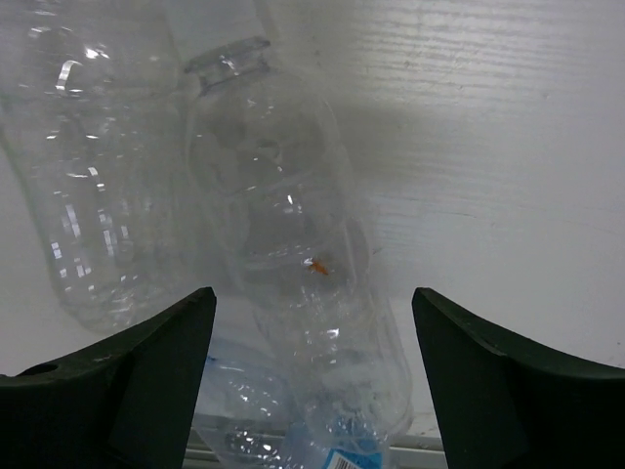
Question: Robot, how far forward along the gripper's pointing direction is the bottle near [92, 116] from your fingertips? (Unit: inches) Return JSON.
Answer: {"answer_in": 3.2}

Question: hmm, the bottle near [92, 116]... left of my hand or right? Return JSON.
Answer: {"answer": "left"}

